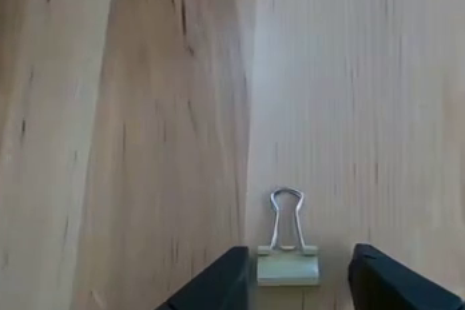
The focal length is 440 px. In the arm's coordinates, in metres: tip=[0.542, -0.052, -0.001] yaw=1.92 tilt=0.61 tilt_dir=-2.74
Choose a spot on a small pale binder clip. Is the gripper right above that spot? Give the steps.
Small pale binder clip: pixel (287, 265)
Going straight down, the gripper lands at: (308, 265)
Gap right in the picture: about -0.005 m
Gap up in the picture: about 0.000 m
Picture right, in the arm's axes = (cos(yaw), sin(yaw)) = (cos(1.92), sin(1.92)) = (-0.342, 0.940)
Picture up, in the arm's axes = (-sin(yaw), cos(yaw)) = (-0.940, -0.342)
Move = gap right * picture right + gap up * picture up = -0.005 * (-0.342, 0.940) + 0.000 * (-0.940, -0.342) = (0.002, -0.005) m
Target = tip + move = (0.542, -0.052) + (0.002, -0.005) = (0.544, -0.057) m
Distance to move = sqrt(0.002^2 + (-0.005)^2) = 0.005 m
Lined up (within 0.02 m)? 0.005 < 0.02, so yes
